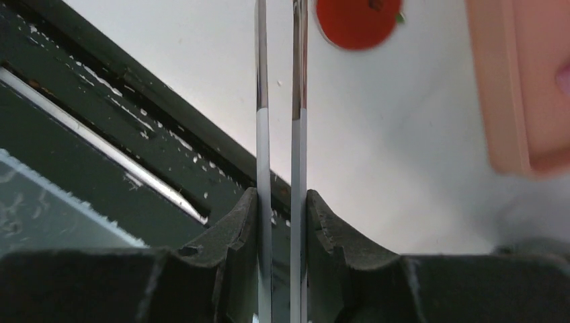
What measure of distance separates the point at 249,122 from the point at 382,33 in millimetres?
147

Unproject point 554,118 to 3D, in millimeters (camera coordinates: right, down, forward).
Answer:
(258, -41, 277)

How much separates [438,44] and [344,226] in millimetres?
246

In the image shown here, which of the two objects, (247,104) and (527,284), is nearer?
(527,284)

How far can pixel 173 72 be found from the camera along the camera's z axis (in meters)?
0.266

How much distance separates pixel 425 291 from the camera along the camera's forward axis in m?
0.032

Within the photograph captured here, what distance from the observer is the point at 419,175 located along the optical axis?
0.301m

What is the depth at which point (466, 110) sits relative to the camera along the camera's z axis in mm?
284

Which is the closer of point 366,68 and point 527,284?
point 527,284

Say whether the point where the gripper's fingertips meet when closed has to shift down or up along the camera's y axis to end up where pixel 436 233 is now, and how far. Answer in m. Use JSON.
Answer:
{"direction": "down", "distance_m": 0.063}

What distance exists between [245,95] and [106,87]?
0.128 m

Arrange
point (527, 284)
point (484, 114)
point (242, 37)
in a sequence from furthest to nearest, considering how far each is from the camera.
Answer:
point (484, 114) → point (242, 37) → point (527, 284)

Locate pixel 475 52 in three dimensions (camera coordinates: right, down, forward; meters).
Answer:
(0.174, -0.101, 0.266)

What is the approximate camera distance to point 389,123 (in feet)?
0.935

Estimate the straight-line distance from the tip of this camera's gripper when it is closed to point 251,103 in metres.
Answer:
0.149

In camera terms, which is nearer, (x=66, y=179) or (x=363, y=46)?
(x=363, y=46)

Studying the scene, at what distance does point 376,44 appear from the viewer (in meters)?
0.264

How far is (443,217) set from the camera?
31.5 centimetres

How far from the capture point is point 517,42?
10.06 inches

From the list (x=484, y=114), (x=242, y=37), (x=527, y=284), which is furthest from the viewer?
(x=484, y=114)

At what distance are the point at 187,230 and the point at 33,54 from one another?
212 millimetres

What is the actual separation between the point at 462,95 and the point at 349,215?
16.3 cm

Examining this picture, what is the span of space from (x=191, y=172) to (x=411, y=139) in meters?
0.221

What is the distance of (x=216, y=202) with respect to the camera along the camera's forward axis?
297mm

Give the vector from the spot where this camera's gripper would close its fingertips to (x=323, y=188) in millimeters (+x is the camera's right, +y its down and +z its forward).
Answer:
(39, 11, 152)

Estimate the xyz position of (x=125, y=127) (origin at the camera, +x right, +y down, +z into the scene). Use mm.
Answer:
(-155, -33, 275)

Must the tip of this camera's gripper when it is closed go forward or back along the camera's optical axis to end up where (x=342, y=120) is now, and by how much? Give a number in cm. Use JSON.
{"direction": "forward", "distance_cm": 13.3}
